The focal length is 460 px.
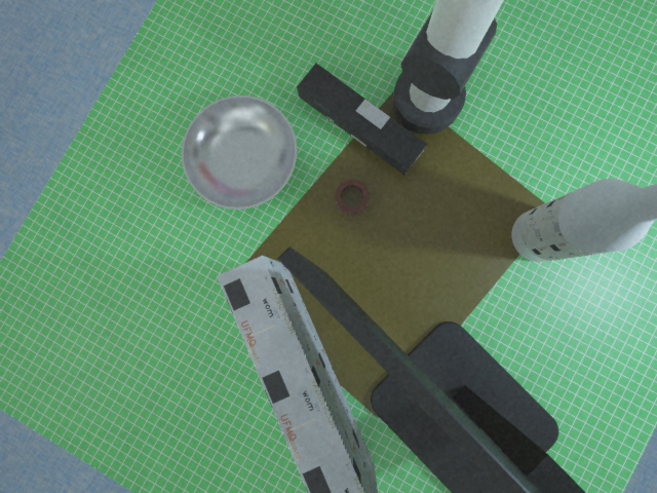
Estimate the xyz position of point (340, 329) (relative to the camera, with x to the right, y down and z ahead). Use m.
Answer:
(0.017, 0.118, 0.663)

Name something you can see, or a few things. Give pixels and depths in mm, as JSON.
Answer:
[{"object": "bowl", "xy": [238, 152], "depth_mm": 691}, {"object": "monitor", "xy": [456, 377], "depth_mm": 640}, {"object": "box", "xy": [298, 378], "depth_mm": 470}]

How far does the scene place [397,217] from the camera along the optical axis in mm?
674

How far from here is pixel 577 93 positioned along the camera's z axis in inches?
26.74

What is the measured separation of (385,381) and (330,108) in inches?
15.38

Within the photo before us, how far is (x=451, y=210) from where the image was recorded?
2.203 ft

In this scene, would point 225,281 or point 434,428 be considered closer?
point 225,281

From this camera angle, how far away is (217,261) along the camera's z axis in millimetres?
681

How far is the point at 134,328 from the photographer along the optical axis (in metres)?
0.678

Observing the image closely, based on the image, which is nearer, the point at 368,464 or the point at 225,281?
the point at 225,281

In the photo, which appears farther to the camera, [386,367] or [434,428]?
[434,428]

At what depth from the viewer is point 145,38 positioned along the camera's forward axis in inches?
28.32

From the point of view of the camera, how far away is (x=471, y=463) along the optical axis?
2.061 ft

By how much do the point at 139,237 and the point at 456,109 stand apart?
49.6 cm

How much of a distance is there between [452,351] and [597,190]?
0.943 ft

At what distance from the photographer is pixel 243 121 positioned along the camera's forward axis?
2.266 feet

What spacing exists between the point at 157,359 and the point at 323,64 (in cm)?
50.3

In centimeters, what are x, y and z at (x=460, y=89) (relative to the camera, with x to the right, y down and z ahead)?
(14.8, -17.6, 52.1)
